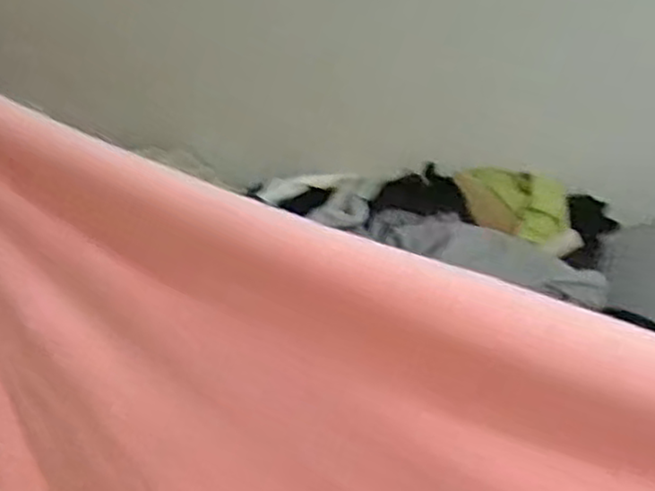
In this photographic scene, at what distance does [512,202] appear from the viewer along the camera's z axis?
1506 mm

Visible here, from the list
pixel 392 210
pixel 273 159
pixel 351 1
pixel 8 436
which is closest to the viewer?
pixel 8 436

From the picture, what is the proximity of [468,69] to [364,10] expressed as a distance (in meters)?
0.308

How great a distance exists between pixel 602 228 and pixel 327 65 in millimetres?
763

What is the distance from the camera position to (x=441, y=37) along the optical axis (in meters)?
1.889

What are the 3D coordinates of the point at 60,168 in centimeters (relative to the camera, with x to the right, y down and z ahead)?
(-17.0, -5.0, 43.6)

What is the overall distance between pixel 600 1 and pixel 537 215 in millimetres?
578

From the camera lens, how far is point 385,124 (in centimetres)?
198.6

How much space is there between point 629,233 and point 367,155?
0.722 meters

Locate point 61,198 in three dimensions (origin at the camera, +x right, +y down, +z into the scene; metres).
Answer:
(-0.173, -0.031, 0.444)

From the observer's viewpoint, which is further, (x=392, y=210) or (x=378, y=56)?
(x=378, y=56)

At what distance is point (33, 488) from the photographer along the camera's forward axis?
0.615m

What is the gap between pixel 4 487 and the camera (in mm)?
617

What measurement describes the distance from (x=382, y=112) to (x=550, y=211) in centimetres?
62.5

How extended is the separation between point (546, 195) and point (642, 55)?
18.56 inches

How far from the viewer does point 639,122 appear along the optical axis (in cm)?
178.9

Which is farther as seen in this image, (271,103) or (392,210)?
(271,103)

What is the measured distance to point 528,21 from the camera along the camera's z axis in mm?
1826

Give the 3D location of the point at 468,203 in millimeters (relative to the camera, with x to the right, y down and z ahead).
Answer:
(270, -81, 1518)

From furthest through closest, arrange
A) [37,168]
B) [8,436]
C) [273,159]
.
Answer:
[273,159] → [8,436] → [37,168]

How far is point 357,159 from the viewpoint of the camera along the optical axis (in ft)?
6.624

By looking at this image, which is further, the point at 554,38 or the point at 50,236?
the point at 554,38

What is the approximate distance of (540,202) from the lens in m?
1.497
